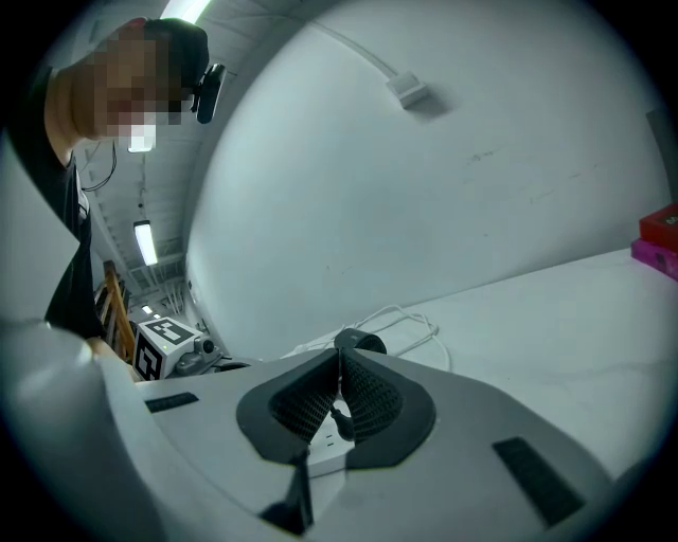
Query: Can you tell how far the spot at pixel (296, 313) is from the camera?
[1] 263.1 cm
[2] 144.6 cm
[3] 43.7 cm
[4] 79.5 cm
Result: 4
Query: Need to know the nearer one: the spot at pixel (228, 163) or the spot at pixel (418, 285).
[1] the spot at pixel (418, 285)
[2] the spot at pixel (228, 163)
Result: 1
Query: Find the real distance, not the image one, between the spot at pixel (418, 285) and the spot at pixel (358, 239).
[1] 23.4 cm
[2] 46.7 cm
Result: 1
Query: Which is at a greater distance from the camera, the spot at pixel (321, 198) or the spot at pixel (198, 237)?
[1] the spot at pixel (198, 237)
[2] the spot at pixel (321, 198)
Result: 1
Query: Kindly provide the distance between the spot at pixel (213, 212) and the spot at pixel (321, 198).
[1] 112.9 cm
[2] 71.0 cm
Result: 1
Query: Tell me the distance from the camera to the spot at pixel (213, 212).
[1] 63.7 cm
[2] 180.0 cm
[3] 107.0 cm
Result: 3
